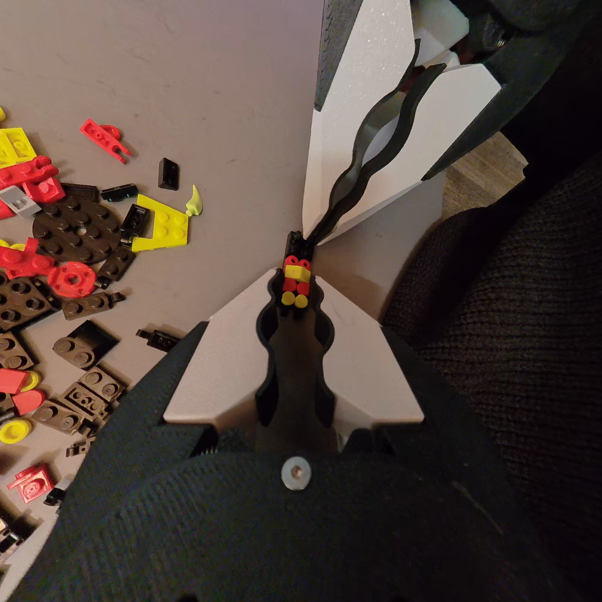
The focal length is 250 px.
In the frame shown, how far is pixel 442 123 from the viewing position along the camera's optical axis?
4.24 inches

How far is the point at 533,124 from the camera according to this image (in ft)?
0.700

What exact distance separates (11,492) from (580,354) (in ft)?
0.761

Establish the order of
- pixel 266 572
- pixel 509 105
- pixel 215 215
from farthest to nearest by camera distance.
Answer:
pixel 215 215 → pixel 509 105 → pixel 266 572

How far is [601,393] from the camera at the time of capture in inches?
3.95

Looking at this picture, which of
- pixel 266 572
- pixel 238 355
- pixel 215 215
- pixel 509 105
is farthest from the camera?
pixel 215 215

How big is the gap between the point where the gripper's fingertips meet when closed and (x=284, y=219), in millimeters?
42

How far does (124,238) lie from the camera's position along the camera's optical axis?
0.393 feet

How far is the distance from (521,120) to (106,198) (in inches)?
12.42

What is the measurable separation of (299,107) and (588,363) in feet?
0.743

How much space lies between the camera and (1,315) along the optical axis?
96 millimetres

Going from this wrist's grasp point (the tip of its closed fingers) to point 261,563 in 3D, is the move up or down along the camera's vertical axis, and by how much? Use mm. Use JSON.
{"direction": "down", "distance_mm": 56}

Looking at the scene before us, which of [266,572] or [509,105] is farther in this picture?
[509,105]

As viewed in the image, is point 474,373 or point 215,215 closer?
point 474,373

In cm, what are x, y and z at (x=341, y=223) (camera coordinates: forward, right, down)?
(13.7, 2.2, -4.2)

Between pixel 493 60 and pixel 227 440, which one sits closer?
pixel 227 440

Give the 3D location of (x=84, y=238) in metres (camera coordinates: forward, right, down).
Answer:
(0.117, -0.100, -0.029)

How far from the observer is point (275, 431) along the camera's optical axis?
134mm

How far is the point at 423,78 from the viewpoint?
104 millimetres

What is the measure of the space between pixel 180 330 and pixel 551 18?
18.6 centimetres

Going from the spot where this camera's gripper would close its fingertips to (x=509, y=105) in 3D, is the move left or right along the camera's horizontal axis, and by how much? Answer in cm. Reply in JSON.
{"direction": "right", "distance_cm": 8.5}

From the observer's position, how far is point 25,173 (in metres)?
0.109

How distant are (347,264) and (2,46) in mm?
209

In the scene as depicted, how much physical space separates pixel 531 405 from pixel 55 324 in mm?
210

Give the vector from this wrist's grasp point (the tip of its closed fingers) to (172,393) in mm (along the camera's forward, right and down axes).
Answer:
(-83, -35, 40)

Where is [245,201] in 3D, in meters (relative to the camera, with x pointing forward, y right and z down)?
(0.156, -0.035, -0.062)

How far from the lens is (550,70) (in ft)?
0.316
